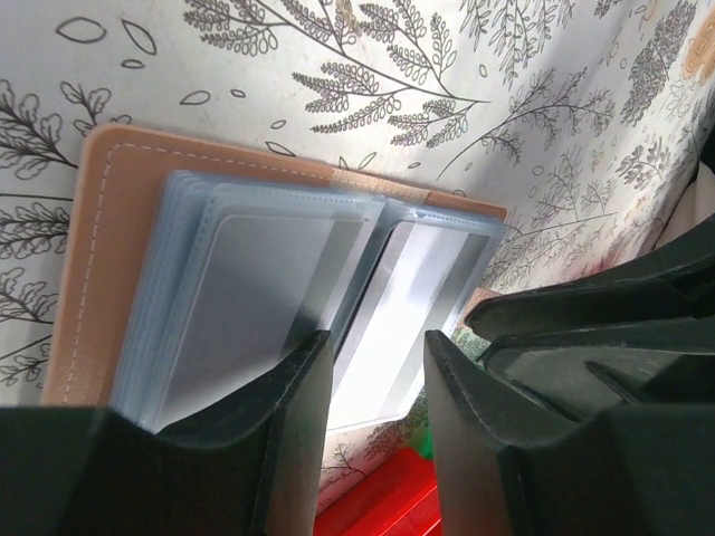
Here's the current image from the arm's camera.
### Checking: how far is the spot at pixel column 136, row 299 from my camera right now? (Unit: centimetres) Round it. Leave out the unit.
10

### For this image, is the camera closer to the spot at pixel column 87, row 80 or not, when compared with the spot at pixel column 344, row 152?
Yes

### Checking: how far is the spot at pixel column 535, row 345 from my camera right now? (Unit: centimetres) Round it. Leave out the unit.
16

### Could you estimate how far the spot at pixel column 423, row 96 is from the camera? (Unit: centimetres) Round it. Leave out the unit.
14

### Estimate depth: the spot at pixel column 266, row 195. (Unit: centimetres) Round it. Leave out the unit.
10

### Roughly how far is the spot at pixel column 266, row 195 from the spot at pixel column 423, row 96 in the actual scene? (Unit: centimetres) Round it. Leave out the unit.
6

